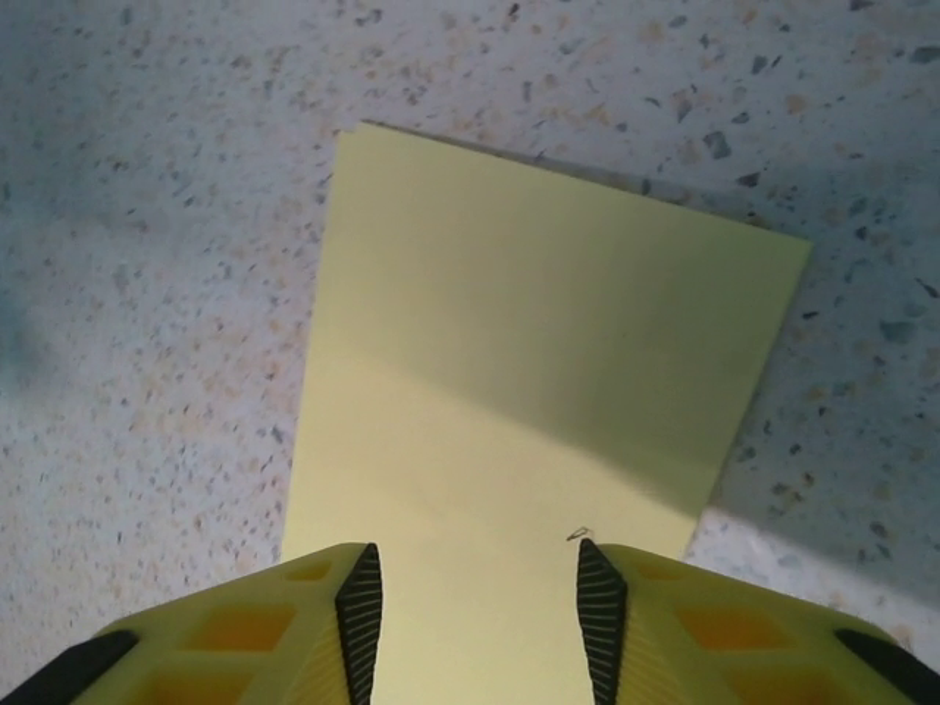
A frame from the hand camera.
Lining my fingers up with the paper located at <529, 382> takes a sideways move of 1.0 centimeters right.
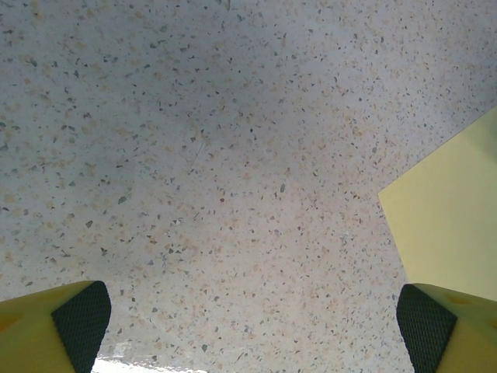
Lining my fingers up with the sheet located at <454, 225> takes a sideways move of 18.2 centimeters right.
